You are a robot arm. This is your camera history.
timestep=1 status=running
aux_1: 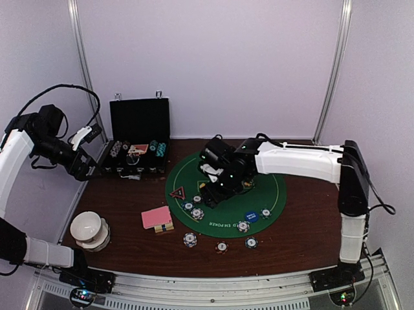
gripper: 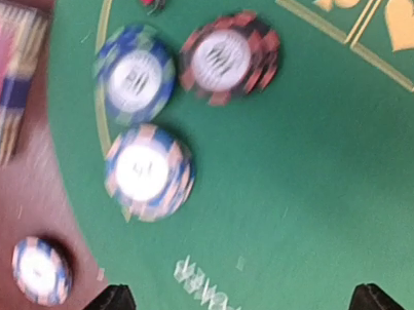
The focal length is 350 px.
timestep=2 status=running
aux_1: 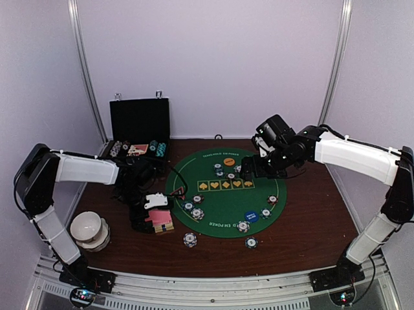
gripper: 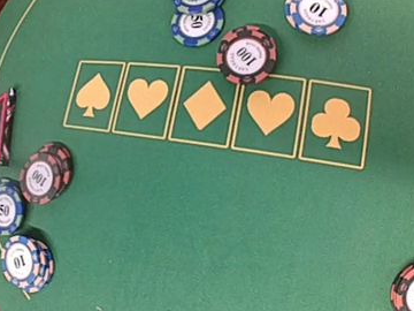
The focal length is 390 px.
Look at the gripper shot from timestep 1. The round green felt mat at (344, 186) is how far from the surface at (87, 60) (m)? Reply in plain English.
They're about 0.157 meters apart.
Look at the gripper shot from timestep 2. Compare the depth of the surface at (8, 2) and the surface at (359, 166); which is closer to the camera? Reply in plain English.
Going with the surface at (359, 166).
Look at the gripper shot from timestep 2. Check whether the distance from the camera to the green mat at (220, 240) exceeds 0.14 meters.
yes
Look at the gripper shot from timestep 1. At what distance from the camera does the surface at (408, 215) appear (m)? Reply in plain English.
Maybe 0.169 meters.
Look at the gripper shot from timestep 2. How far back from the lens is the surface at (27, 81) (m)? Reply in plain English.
Somewhere near 0.314 meters.
